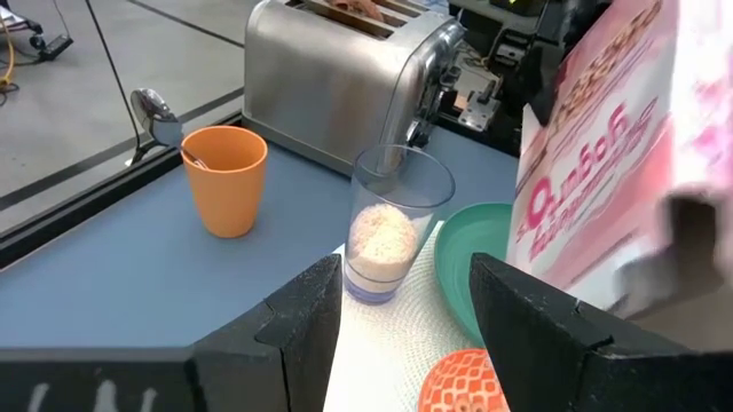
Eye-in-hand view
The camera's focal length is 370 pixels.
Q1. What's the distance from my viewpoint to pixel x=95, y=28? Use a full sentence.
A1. The camera's distance to pixel x=95, y=28 comes out to 2.39 m.

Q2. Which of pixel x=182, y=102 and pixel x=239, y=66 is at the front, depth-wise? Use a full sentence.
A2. Of pixel x=182, y=102 and pixel x=239, y=66, the lower depth value goes to pixel x=182, y=102.

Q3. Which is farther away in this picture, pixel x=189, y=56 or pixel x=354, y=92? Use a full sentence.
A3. Of the pair pixel x=189, y=56 and pixel x=354, y=92, the one farther out is pixel x=189, y=56.

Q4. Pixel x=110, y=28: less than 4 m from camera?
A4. yep

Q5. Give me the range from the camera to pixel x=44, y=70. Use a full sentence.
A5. From the lens, pixel x=44, y=70 is about 1.93 m away.

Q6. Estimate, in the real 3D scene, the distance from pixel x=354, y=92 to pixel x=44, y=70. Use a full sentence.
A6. The distance of pixel x=354, y=92 from pixel x=44, y=70 is about 2.33 m.

